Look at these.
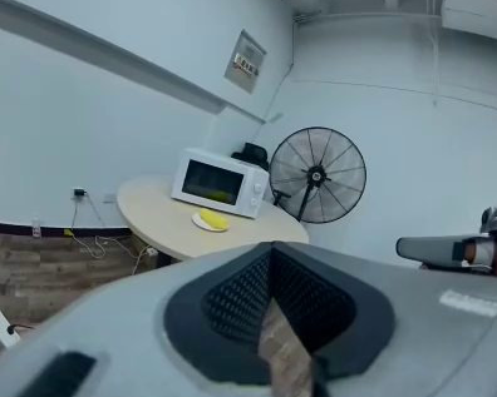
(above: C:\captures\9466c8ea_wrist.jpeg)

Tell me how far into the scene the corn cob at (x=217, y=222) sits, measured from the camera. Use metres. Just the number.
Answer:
0.78
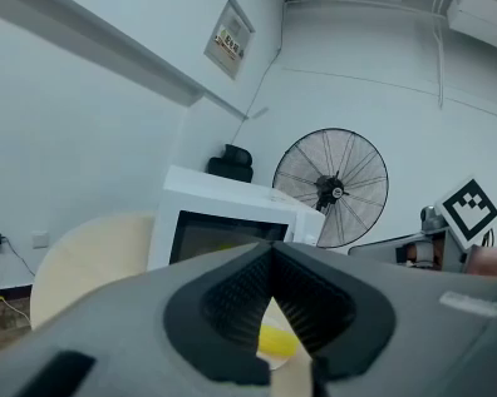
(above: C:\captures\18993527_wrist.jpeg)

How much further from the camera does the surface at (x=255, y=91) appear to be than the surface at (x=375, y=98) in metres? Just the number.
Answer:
0.39
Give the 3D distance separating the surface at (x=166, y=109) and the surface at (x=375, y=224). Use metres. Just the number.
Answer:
1.86
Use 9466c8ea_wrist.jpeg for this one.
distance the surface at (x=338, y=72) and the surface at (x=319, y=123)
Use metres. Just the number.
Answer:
0.65
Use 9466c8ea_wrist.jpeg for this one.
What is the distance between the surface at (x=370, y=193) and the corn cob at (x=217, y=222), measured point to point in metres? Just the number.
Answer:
1.50
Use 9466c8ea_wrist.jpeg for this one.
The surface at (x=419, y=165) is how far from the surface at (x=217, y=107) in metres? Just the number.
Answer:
2.05
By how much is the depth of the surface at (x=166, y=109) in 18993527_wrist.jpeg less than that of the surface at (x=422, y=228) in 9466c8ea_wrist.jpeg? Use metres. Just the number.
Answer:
0.19
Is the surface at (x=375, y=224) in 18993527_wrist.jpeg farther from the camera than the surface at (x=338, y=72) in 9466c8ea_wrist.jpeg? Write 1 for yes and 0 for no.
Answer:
0
